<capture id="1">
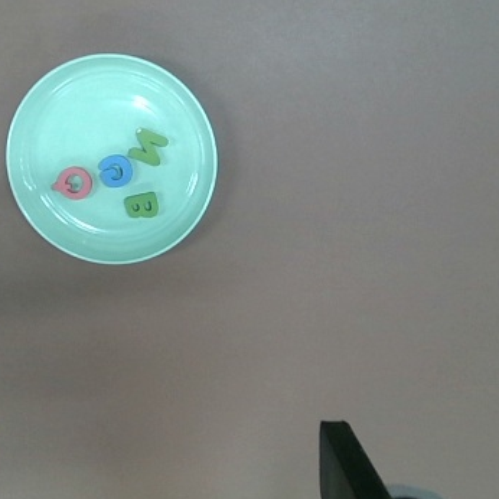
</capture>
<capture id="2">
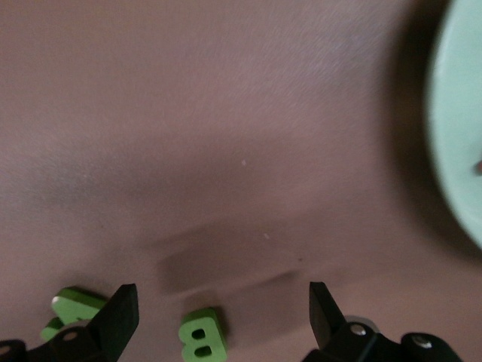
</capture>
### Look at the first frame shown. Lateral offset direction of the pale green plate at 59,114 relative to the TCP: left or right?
Left.

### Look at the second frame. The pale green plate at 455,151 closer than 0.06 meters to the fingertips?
No.

